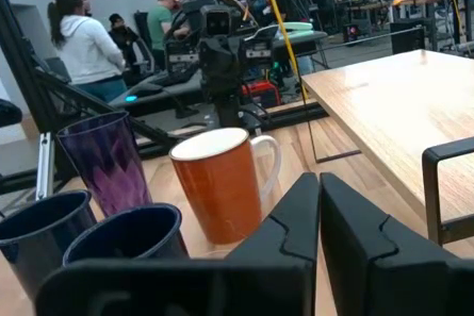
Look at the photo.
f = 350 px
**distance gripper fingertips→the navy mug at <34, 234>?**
Approx. 361 mm

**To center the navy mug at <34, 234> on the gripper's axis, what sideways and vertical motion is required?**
Left by 263 mm, down by 164 mm

